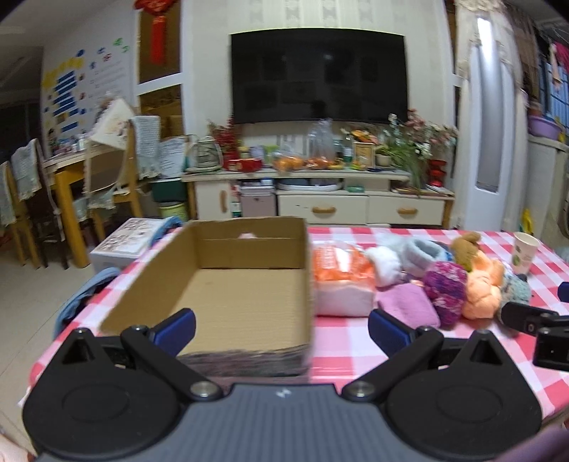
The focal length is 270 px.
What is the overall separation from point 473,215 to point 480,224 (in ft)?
0.256

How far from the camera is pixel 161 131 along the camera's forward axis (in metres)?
1.634

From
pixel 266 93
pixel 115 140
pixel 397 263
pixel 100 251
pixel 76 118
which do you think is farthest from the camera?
pixel 76 118

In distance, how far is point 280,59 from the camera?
1317 mm

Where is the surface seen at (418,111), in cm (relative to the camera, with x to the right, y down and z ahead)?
(87.4, -89.7, 139.5)

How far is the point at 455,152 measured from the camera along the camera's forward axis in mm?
1378

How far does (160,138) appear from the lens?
160.9 centimetres

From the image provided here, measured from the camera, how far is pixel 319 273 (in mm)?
336

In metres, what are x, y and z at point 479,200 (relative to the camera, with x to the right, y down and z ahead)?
(1.161, -0.289, 1.237)

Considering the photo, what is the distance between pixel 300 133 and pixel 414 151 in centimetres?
71.0

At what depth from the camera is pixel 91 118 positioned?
1614 millimetres

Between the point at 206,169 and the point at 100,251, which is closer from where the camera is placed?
the point at 100,251

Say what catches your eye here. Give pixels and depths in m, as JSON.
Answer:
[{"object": "checkered table", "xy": [341, 341], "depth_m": 0.308}, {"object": "TV cabinet", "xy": [320, 199], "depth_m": 1.424}, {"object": "open cardboard box", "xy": [245, 284], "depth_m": 0.422}]

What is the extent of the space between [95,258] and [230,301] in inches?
17.27

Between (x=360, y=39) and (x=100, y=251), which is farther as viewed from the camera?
(x=360, y=39)

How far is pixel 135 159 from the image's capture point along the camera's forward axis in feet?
4.261

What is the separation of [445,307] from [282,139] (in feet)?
4.942

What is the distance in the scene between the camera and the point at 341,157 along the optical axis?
5.020 feet
